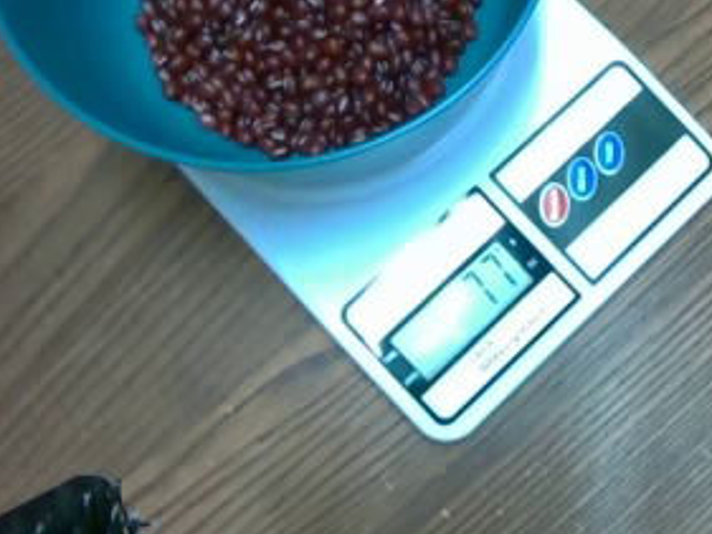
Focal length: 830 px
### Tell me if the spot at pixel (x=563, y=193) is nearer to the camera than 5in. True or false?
False.

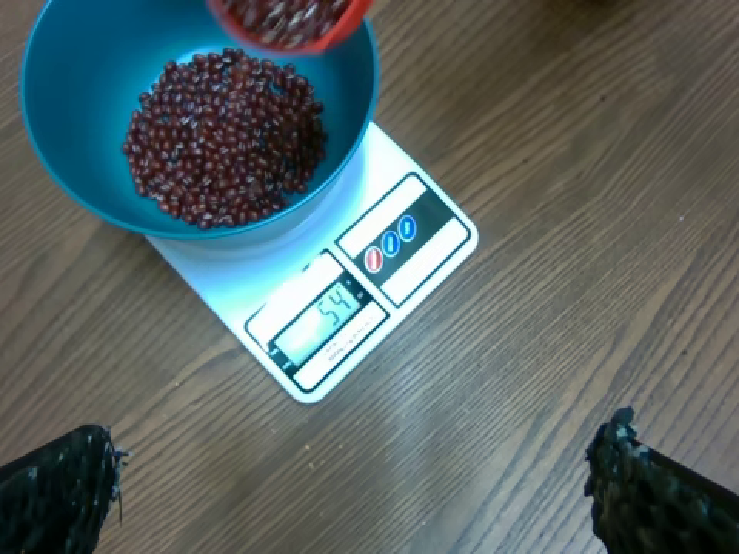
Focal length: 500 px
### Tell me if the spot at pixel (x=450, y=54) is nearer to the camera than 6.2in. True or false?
False.

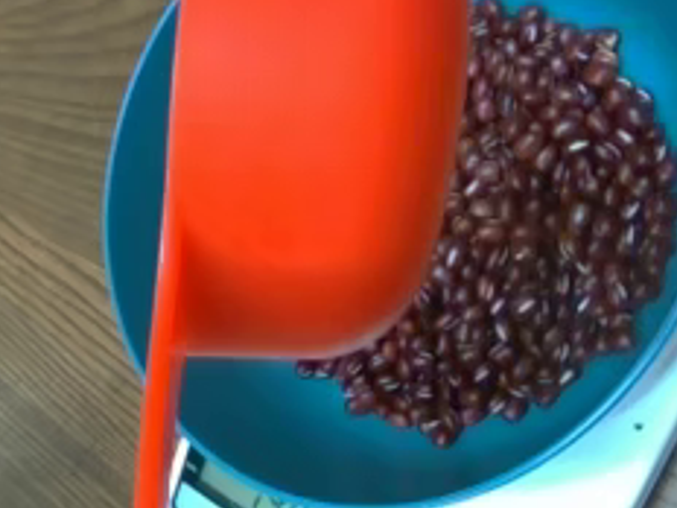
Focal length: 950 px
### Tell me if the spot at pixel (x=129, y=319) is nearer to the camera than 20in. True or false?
True.

